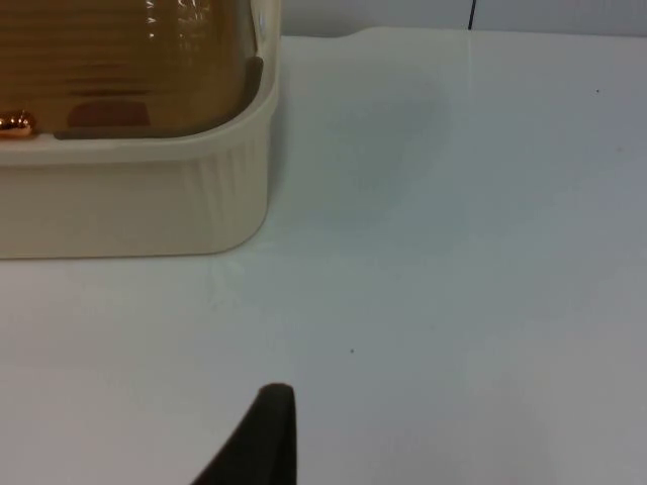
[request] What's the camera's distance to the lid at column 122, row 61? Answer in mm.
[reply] 382 millimeters
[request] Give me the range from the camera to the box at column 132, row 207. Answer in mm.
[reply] 446 millimeters
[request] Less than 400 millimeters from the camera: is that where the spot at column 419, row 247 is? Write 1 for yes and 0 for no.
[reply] 0
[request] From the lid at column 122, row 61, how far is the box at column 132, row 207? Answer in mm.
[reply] 107 millimeters
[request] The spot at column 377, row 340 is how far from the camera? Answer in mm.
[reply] 450 millimeters
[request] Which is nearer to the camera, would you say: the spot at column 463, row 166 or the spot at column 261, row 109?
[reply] the spot at column 261, row 109
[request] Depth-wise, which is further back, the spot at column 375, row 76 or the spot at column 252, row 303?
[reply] the spot at column 375, row 76
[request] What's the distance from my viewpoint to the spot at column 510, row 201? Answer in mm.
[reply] 544 millimeters
